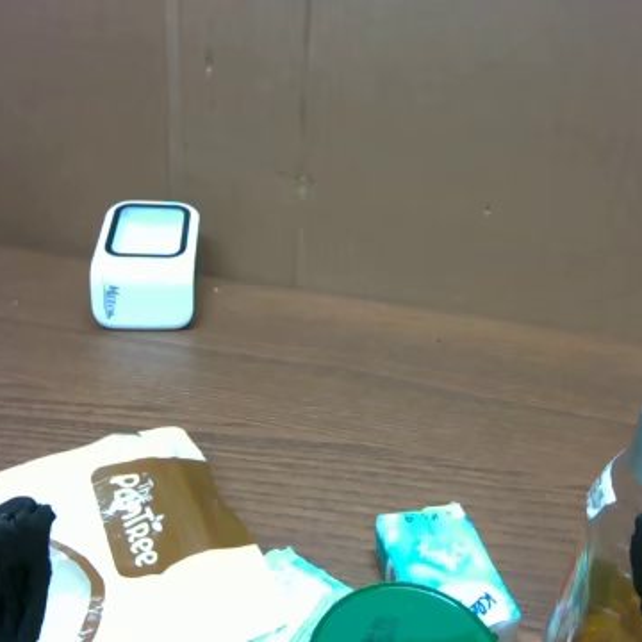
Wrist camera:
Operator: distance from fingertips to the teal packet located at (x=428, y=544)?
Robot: About 219 mm from the teal packet located at (x=428, y=544).
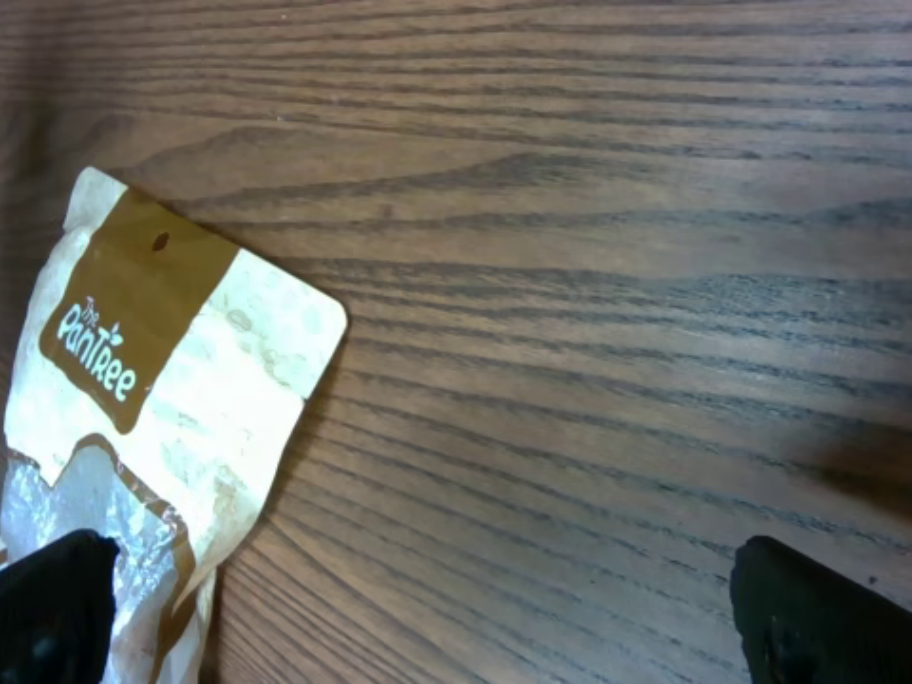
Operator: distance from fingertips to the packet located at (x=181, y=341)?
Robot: About 126 mm from the packet located at (x=181, y=341).
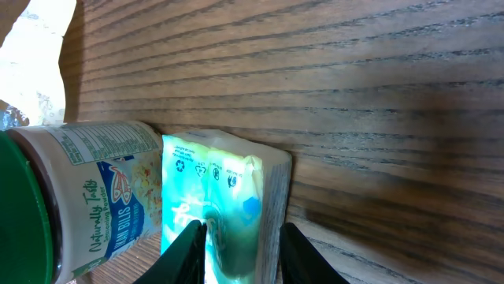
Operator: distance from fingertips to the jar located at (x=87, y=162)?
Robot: About 67 mm from the jar located at (x=87, y=162).
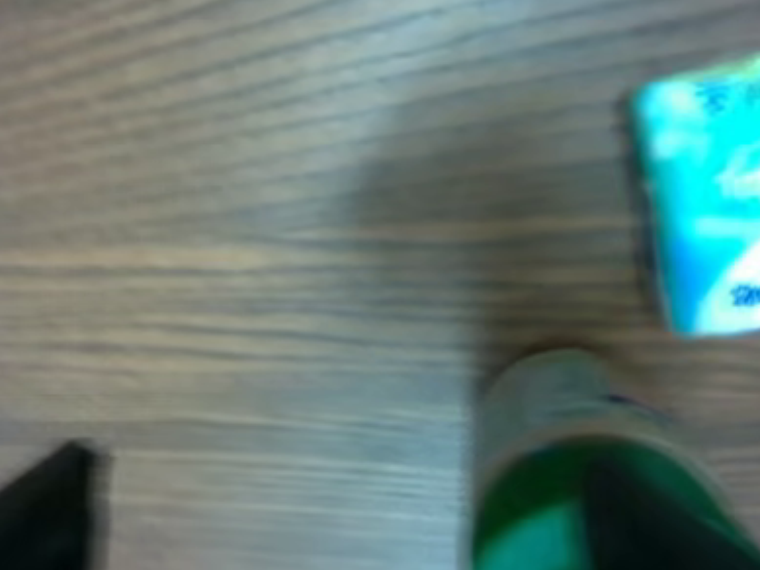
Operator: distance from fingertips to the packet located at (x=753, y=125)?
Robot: About 140 mm from the packet located at (x=753, y=125).
